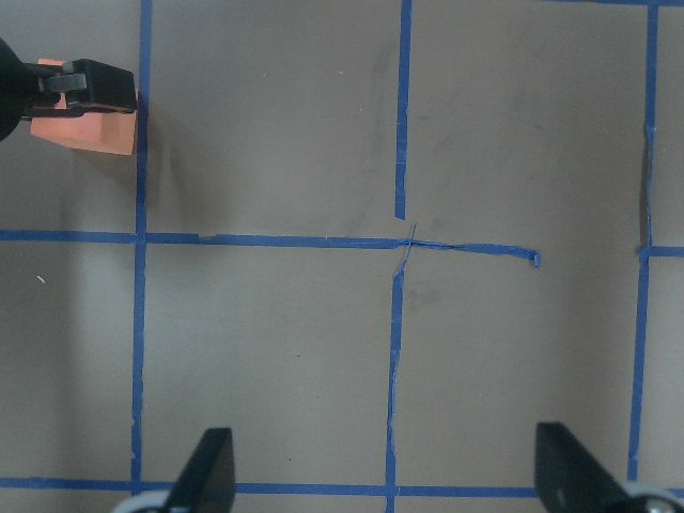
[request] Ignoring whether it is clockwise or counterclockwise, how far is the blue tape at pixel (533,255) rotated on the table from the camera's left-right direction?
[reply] 9°
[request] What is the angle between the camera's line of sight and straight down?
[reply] 3°
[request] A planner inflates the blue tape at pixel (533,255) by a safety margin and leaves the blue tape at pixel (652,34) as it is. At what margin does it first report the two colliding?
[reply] 103 mm
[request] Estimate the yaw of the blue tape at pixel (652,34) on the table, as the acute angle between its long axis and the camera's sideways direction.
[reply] 89°
